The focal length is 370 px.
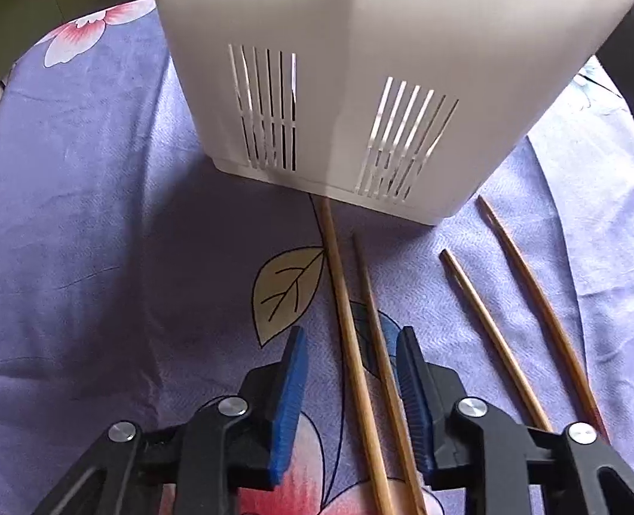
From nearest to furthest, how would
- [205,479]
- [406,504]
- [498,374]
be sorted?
1. [205,479]
2. [406,504]
3. [498,374]

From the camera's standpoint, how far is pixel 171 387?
158 millimetres

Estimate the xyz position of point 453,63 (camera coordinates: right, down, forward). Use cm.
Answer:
(3.7, -5.5, 8.8)

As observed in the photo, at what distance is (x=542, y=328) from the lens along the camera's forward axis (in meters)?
0.174

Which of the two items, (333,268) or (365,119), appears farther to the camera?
(333,268)

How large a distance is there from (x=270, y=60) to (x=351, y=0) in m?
0.037

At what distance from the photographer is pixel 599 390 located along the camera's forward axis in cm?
16.2

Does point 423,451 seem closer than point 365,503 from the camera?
Yes

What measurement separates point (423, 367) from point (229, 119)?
0.400 feet

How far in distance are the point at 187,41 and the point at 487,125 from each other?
0.105 metres

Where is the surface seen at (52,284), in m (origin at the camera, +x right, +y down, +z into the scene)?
(-0.151, 0.016, 0.169)

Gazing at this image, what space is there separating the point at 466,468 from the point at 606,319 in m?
0.185

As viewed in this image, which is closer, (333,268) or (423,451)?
(423,451)

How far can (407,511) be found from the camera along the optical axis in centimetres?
14.2

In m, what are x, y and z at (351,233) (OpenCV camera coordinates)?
(0.017, -0.012, 0.187)

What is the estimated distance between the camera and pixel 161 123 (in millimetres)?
205

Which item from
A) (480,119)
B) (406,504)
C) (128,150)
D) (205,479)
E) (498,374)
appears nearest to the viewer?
(205,479)

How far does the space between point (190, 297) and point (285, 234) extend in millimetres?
57

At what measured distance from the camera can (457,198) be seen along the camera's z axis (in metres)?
0.156

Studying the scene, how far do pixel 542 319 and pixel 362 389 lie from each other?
0.110m

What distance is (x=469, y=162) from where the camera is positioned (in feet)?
0.422

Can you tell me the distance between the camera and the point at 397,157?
140 millimetres

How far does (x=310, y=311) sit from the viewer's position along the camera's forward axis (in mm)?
173
